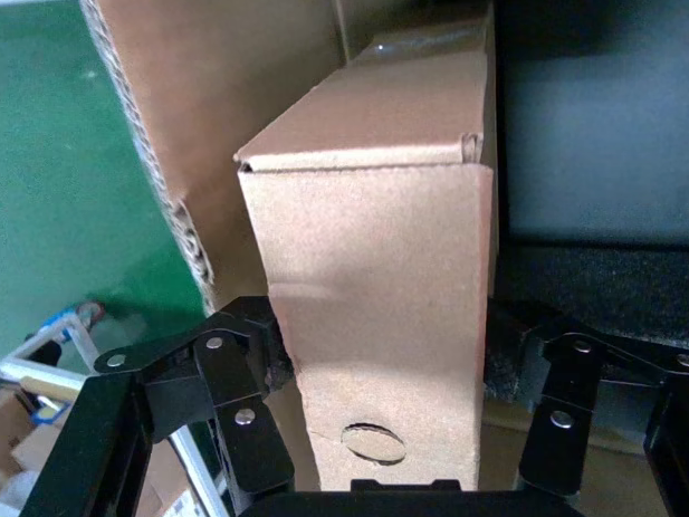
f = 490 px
est. distance the surface at (13, 139) to the surface at (541, 135):
1.12 metres.
depth margin the surface at (1, 128) over the surface at (541, 135):
0.72 metres.
depth margin the surface at (105, 189) over the surface at (512, 142):
0.70 metres.
Euclidean distance the surface at (17, 380) to the surface at (54, 182):
0.47 metres.
the surface at (13, 139) camera range:
1.03 metres.
the surface at (17, 380) depth:
1.12 metres.
the surface at (54, 182) camera distance:
1.06 metres.
